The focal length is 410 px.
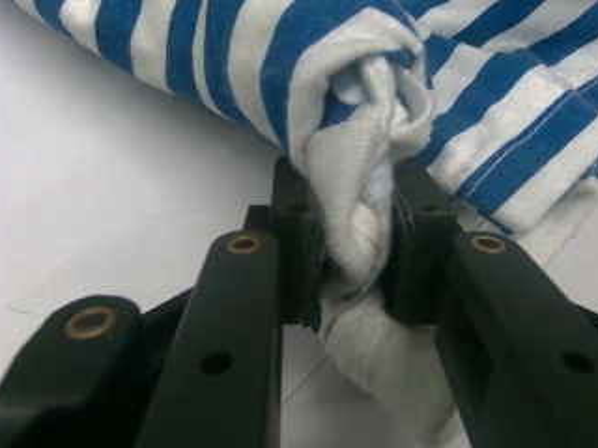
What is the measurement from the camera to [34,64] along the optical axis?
0.381ft

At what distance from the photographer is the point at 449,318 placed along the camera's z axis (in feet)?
0.240

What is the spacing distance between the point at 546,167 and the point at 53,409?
89 millimetres

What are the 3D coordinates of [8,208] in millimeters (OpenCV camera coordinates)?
(-74, -4, 106)

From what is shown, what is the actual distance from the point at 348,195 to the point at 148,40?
59mm

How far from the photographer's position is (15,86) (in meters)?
0.114

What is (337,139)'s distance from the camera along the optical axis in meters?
0.075

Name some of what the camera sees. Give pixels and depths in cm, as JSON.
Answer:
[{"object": "blue-and-white striped knit cloth", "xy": [520, 103], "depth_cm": 8.3}]

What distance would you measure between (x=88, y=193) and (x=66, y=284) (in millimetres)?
24

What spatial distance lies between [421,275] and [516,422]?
0.099 feet

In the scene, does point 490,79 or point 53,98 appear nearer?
point 490,79

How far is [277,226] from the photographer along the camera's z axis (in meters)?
0.074

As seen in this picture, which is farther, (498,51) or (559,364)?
(498,51)

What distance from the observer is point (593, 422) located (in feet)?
0.133

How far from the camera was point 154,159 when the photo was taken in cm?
11.3

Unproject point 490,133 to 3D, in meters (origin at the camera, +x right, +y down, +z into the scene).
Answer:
(0.040, -0.019, 0.083)

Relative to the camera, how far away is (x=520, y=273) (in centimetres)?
6.3

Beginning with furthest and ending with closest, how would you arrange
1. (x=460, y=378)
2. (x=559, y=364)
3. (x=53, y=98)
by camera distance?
1. (x=53, y=98)
2. (x=460, y=378)
3. (x=559, y=364)
